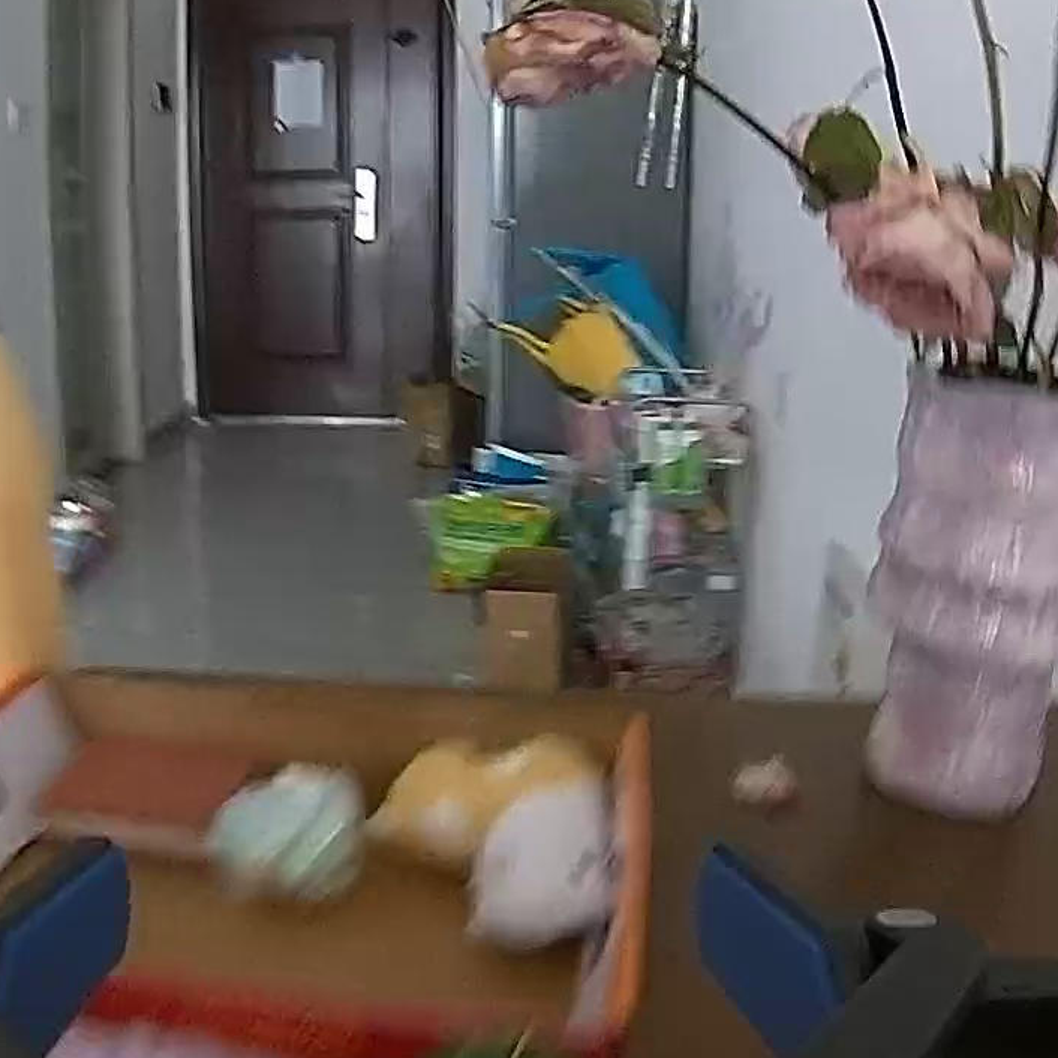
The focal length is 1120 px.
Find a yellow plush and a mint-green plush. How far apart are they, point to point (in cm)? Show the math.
Yellow plush: pixel (490, 789), depth: about 50.7 cm
Mint-green plush: pixel (288, 833), depth: about 48.2 cm
Gap in the image plane: about 9.2 cm
Depth gap = 50.7 - 48.2 = 2.5 cm
Total distance = sqrt(gap in the image plane^2 + depth gap^2) = sqrt(9.2^2 + 2.5^2) = 9.5 cm
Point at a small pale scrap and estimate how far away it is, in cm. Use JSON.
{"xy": [768, 784], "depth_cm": 59.5}
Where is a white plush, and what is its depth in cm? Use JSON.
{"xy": [543, 871], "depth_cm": 44.7}
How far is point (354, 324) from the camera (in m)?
4.709
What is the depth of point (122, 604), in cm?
297.2
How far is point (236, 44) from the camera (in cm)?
434.5
